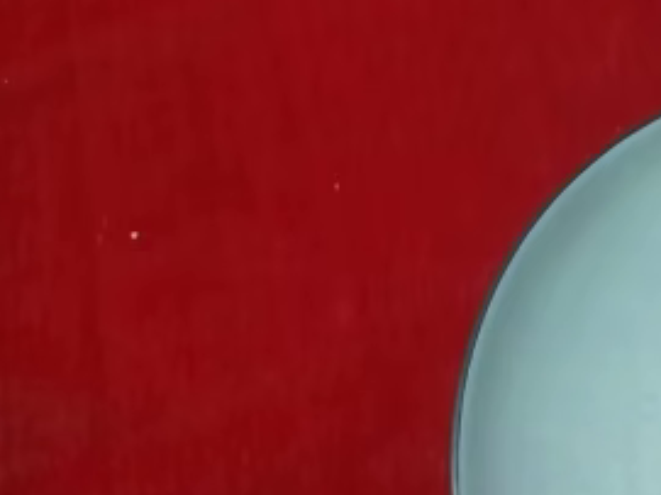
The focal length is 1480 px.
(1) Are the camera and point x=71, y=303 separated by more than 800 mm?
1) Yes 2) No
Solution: 2) No
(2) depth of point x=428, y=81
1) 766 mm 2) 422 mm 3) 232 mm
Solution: 2) 422 mm
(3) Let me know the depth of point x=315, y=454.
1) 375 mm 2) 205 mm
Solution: 1) 375 mm
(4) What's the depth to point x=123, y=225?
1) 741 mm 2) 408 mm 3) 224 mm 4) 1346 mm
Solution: 2) 408 mm
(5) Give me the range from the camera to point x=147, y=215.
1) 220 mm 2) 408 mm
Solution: 2) 408 mm
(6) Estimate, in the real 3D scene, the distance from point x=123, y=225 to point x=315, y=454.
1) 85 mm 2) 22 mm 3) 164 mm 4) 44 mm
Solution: 1) 85 mm
